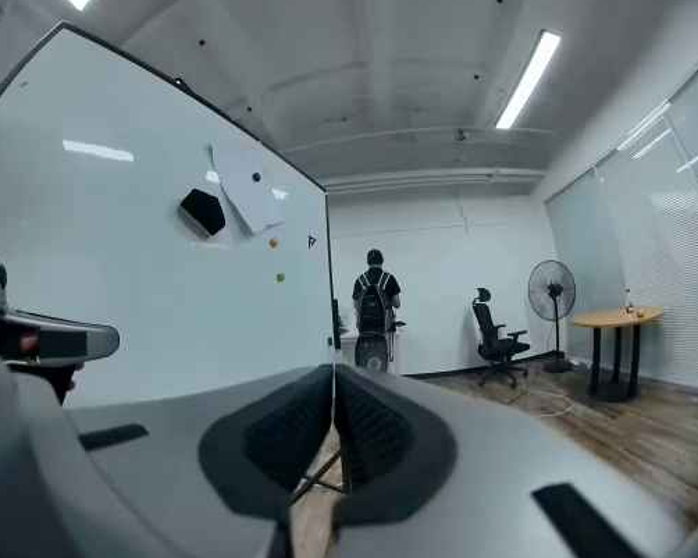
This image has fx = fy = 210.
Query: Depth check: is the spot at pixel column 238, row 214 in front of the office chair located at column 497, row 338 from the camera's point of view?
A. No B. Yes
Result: B. Yes
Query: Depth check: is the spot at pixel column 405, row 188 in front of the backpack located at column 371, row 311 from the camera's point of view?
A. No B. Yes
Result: A. No
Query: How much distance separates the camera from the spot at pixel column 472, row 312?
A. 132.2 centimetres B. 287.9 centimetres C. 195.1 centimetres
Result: B. 287.9 centimetres
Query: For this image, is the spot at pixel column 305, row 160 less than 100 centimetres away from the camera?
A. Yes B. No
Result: B. No
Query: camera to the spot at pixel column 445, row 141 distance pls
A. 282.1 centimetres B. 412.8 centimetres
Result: A. 282.1 centimetres
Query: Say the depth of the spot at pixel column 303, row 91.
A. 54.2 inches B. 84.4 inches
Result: B. 84.4 inches
